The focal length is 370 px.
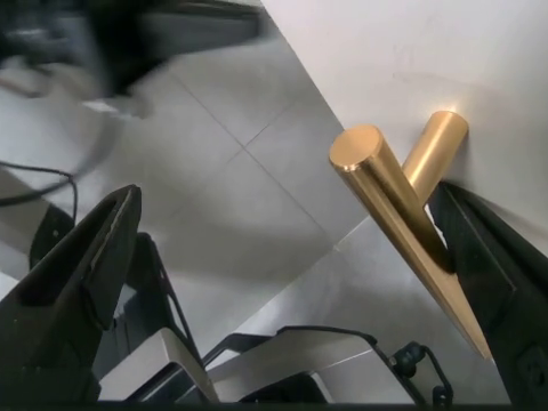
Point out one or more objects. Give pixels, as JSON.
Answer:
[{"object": "handle", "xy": [396, 211]}]

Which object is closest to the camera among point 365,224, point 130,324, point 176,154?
point 130,324

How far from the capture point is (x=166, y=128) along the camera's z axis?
0.635 metres

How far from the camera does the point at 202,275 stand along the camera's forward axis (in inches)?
34.66

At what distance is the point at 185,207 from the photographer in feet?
2.440

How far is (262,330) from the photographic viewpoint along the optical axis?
996 mm

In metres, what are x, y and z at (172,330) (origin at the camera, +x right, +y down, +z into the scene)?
(-0.128, 0.159, 0.470)

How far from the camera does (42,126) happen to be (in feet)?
1.946

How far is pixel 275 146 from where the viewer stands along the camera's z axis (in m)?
0.723

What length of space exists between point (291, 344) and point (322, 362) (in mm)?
73

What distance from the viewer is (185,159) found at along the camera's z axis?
26.79 inches

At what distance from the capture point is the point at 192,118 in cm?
63.8

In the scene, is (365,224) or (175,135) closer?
(175,135)

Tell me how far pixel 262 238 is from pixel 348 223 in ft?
0.696

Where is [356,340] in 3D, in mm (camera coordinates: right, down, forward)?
(126, 207, 576)

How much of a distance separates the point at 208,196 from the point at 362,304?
15.93 inches

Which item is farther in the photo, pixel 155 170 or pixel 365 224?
pixel 365 224

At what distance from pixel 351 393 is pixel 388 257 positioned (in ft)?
1.197
